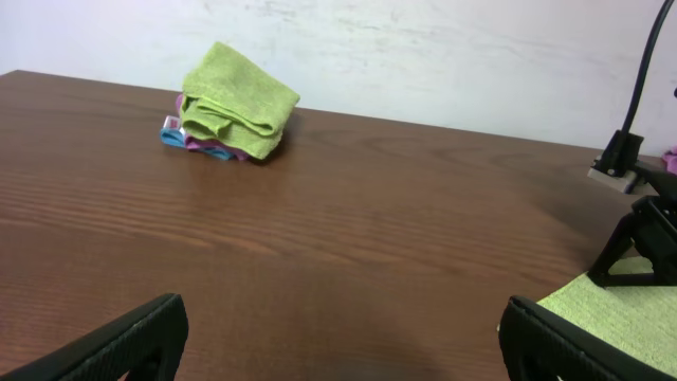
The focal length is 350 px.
Q1. How far must the end effector move forward until its tips are level with the green cloth located at <238, 105>?
[A] 1.041 meters
[B] 0.715 meters
[C] 0.338 meters
[D] 0.491 meters
A1. C

Q2. Is the green cloth located at <238, 105> leftwards compared to the claw?
[A] Yes
[B] No
A2. A

